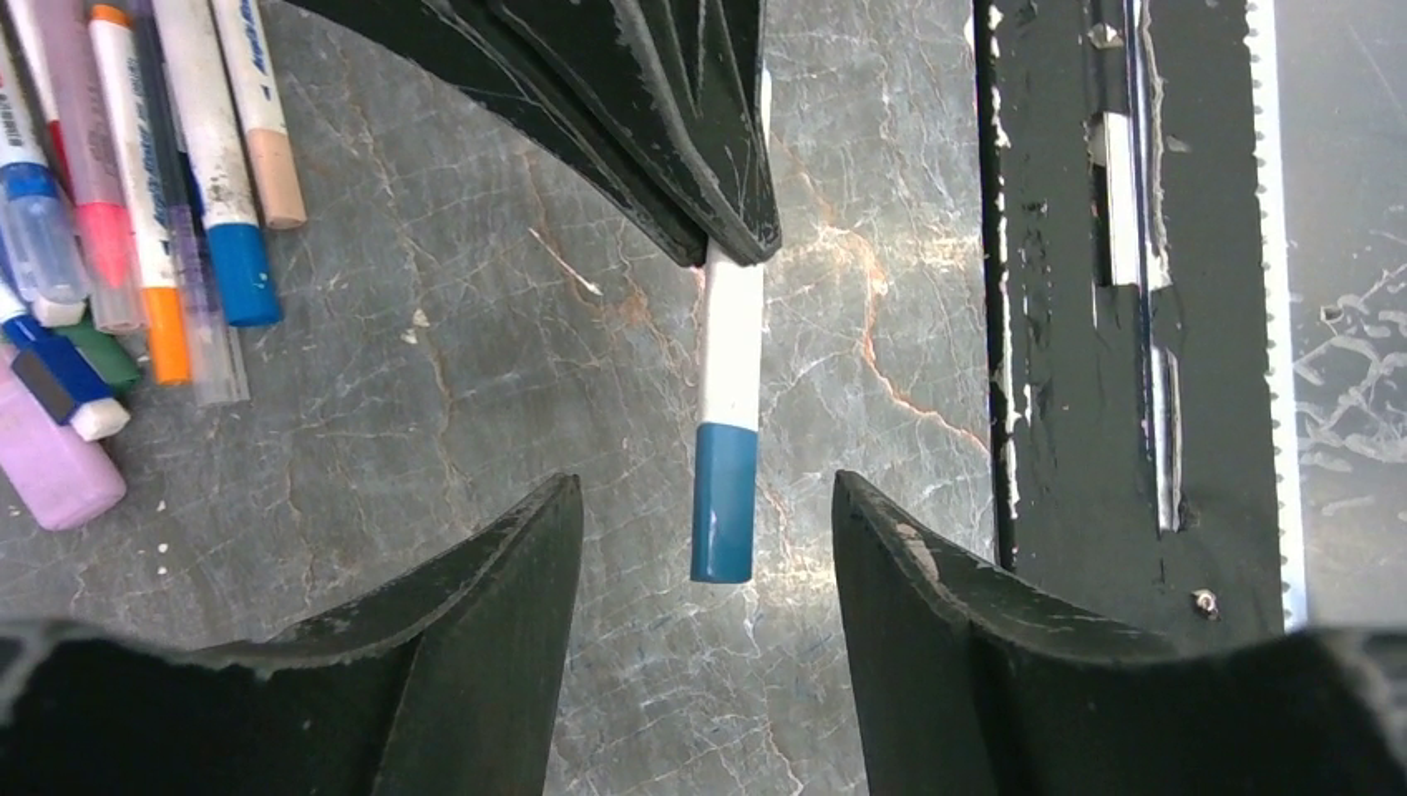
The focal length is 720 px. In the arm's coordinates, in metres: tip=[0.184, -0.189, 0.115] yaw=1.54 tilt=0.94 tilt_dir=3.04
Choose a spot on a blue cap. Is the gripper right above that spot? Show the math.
Blue cap: pixel (236, 239)
Going straight down, the gripper lands at: (705, 489)
Error right in the picture ≈ -0.140 m
Error up in the picture ≈ 0.075 m
Picture right, in the arm's axes = (cos(yaw), sin(yaw)) = (cos(1.54), sin(1.54)) = (0.031, 1.000)
Picture up, in the arm's axes = (-sin(yaw), cos(yaw)) = (-1.000, 0.031)
Move = error right × picture right + error up × picture up = -0.140 × (0.031, 1.000) + 0.075 × (-1.000, 0.031) = (-0.079, -0.138) m
Goal = tip + move = (0.184, -0.189) + (-0.079, -0.138) = (0.105, -0.327) m
Distance to move = √((-0.079)² + (-0.138)²) = 0.159 m
Lined up (within 0.02 m)? 0.159 ≥ 0.02, so no
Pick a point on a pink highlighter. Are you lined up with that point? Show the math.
Pink highlighter: pixel (60, 471)
Going straight down, the gripper lands at: (705, 489)
Error right in the picture ≈ -0.187 m
Error up in the picture ≈ 0.002 m
Picture right, in the arm's axes = (cos(yaw), sin(yaw)) = (cos(1.54), sin(1.54)) = (0.031, 1.000)
Picture up, in the arm's axes = (-sin(yaw), cos(yaw)) = (-1.000, 0.031)
Move = error right × picture right + error up × picture up = -0.187 × (0.031, 1.000) + 0.002 × (-1.000, 0.031) = (-0.008, -0.187) m
Goal = tip + move = (0.184, -0.189) + (-0.008, -0.187) = (0.176, -0.376) m
Distance to move = √((-0.008)² + (-0.187)²) = 0.187 m
Lined up (within 0.02 m)? 0.187 ≥ 0.02, so no
